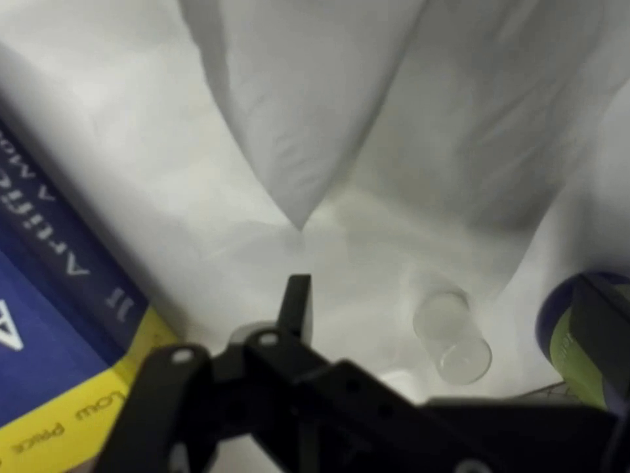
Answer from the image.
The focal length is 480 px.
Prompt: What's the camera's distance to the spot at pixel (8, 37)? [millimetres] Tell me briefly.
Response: That's 152 mm.

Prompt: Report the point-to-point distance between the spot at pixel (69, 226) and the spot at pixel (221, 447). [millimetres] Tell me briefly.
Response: Around 122 mm.

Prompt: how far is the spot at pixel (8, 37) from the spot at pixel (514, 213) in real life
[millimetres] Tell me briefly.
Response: It's about 160 mm.

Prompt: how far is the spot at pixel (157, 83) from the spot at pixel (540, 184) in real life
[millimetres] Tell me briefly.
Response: 123 mm or so.

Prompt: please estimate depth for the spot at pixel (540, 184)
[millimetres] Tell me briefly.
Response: Roughly 131 mm.

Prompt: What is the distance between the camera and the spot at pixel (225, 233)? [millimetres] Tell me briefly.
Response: 184 mm.

